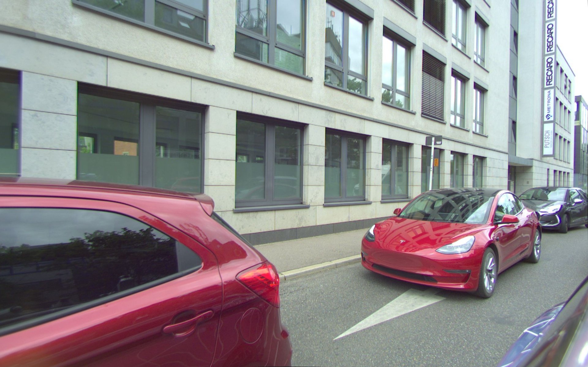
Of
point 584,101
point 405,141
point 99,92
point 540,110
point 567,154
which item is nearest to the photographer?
point 99,92

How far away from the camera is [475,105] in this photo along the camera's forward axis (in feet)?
49.8

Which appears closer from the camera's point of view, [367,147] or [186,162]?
[186,162]

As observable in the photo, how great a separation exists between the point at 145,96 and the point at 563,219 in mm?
12197

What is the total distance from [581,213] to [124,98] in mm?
13680

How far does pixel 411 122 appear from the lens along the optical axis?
11.0m

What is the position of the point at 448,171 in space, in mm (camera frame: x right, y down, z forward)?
(6750, -360, 12987)

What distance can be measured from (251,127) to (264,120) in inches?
111

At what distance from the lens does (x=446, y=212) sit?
5.36m

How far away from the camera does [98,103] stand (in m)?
6.69

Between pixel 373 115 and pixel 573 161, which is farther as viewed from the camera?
pixel 573 161

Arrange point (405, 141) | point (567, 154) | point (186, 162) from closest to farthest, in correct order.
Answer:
point (186, 162), point (405, 141), point (567, 154)

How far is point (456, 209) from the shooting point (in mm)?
5970

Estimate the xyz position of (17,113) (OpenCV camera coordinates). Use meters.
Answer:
(-3.77, -0.88, 4.21)

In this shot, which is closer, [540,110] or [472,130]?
[472,130]

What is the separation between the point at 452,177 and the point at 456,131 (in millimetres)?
2037

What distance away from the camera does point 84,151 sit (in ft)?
15.7

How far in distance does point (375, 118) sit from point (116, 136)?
23.6ft

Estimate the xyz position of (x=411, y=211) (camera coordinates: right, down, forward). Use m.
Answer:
(2.27, 0.57, 5.70)

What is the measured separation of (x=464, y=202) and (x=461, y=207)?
0.60ft

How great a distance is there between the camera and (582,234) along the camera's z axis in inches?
359

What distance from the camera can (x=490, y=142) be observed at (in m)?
16.5

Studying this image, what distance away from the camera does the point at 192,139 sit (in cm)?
590
